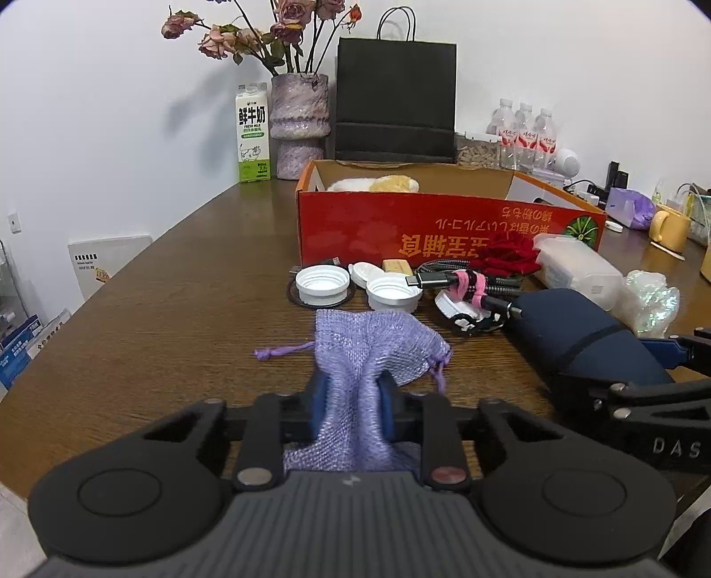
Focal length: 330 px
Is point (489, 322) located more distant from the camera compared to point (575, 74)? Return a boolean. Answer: False
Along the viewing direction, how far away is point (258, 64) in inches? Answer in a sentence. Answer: Judging by eye, point (258, 64) is 25.1 inches from the camera.
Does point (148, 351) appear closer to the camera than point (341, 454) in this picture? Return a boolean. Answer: False
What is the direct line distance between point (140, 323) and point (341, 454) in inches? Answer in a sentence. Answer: The distance separating point (140, 323) and point (341, 454) is roughly 7.8 inches.
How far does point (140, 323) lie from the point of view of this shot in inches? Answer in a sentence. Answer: From where the picture was taken, point (140, 323) is about 8.7 inches away.
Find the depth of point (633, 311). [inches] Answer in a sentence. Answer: In this image, the depth of point (633, 311) is roughly 7.6 inches.
